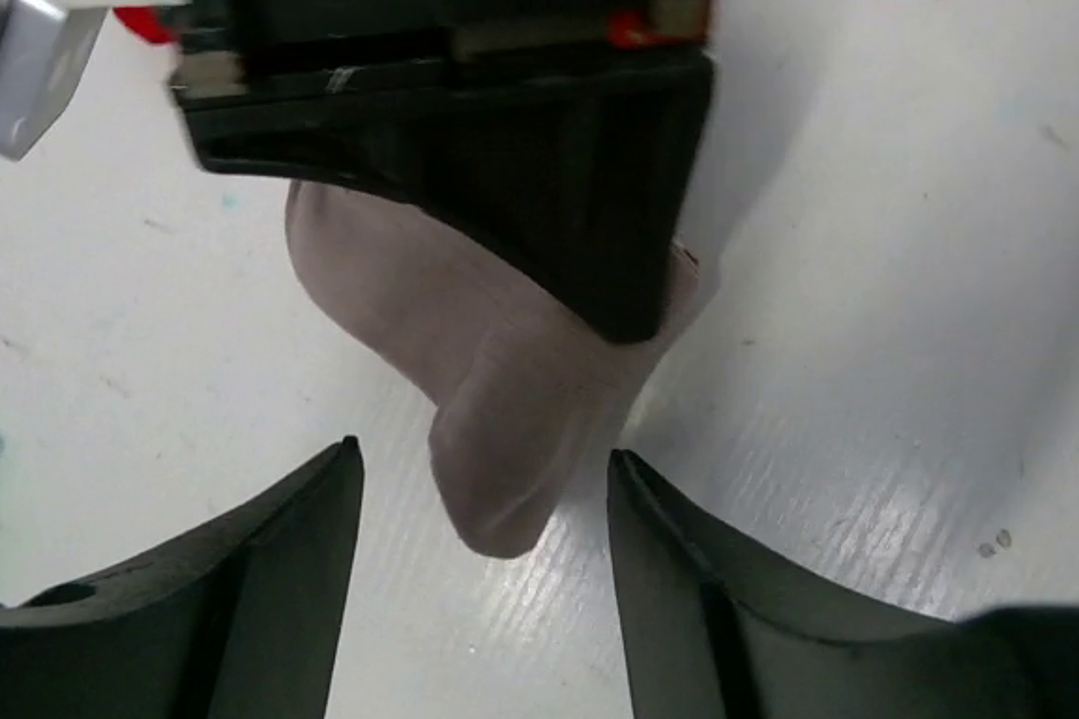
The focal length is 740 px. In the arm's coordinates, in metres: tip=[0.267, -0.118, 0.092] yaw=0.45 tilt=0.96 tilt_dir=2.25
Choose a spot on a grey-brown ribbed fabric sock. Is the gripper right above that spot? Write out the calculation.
Grey-brown ribbed fabric sock: pixel (525, 384)
Going straight down, the gripper lands at: (541, 451)
Gap right in the picture ≈ -0.005 m
Gap up in the picture ≈ 0.017 m
Picture right, in the arm's axes = (cos(yaw), sin(yaw)) = (cos(0.45), sin(0.45)) = (0.900, 0.435)
Picture up, in the arm's axes = (-sin(yaw), cos(yaw)) = (-0.435, 0.900)
Move = gap right × picture right + gap up × picture up = -0.005 × (0.900, 0.435) + 0.017 × (-0.435, 0.900) = (-0.012, 0.013) m
Target = tip + move = (0.267, -0.118) + (-0.012, 0.013) = (0.255, -0.105) m
Length of the move = √((-0.012)² + 0.013²) = 0.018 m
Lined up (within 0.02 m)? 0.018 < 0.02, so yes
